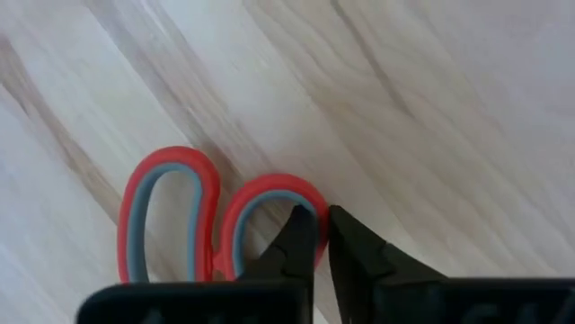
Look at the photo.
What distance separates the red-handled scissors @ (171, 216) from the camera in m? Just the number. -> 0.103
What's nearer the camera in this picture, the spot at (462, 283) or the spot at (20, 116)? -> spot at (462, 283)
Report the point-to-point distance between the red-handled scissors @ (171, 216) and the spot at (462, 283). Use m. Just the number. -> 0.093
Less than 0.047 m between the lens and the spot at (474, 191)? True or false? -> false
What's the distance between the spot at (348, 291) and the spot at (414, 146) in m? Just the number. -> 0.048
